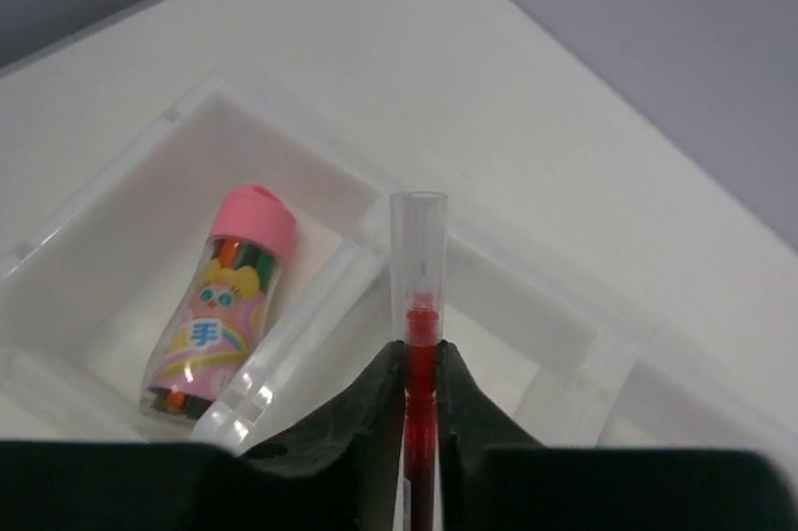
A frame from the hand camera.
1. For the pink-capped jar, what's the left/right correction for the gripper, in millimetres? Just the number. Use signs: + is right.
-101
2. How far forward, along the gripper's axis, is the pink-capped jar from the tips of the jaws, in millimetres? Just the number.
63
